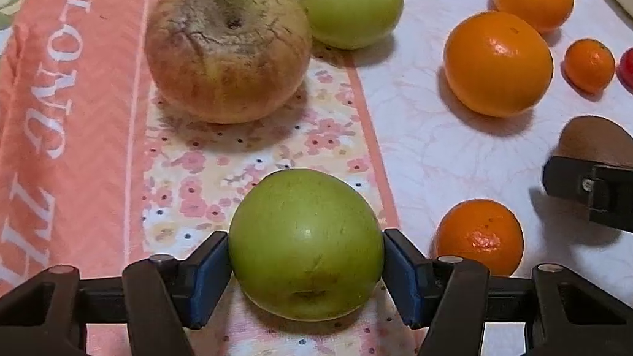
The real width of the green apple at pixel (305, 239) is roughly five centimetres.
From where the picture was taken, the green apple at pixel (305, 239) is about thirteen centimetres away.
